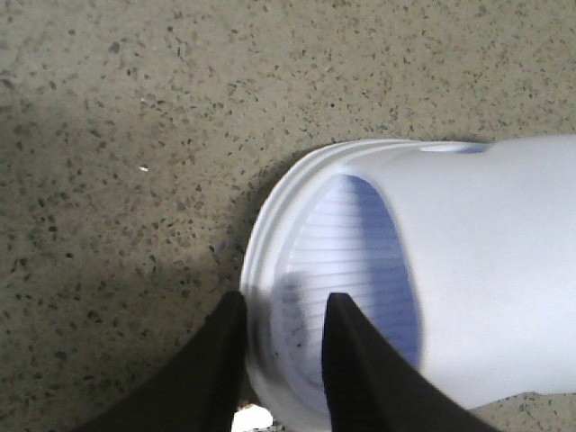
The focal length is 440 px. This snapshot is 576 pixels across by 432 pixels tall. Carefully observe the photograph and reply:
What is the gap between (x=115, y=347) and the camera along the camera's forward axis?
133mm

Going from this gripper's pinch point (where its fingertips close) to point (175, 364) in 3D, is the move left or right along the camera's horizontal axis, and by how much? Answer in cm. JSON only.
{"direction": "left", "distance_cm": 1.9}

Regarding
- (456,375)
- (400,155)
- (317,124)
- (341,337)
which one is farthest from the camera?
(317,124)

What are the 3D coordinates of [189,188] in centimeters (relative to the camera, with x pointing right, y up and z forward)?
(-3.4, 0.3, 15.1)

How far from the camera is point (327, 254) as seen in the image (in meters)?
0.145

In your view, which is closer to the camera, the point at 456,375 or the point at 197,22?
the point at 456,375

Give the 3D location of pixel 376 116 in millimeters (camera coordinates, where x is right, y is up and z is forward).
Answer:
(38, 35, 191)

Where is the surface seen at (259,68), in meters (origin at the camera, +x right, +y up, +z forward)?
(-0.011, 0.050, 0.172)

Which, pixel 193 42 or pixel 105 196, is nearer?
pixel 105 196

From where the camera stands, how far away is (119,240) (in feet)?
0.456

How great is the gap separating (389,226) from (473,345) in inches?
1.73

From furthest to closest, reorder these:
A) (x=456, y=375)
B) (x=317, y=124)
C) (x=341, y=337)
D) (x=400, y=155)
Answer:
(x=317, y=124) > (x=400, y=155) > (x=456, y=375) > (x=341, y=337)

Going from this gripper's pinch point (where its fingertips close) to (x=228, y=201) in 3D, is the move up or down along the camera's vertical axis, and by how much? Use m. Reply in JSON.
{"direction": "up", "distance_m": 0.032}

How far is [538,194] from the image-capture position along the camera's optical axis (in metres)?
0.141

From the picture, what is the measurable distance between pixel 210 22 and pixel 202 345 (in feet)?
0.412

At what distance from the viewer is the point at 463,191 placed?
0.140 meters

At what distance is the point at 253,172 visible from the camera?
0.162 meters

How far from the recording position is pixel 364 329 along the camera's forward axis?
0.307ft

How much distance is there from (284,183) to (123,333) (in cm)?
6.8

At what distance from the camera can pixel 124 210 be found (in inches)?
5.56

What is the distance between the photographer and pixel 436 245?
131 mm

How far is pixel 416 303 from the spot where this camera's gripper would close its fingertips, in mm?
39

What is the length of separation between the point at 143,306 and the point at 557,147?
148 millimetres

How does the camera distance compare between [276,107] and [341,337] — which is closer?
[341,337]

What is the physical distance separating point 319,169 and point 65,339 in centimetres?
9.2

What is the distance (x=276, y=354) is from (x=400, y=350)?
38 mm

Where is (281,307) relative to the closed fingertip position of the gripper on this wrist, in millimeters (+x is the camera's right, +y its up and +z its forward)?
(-2, 0, 18)
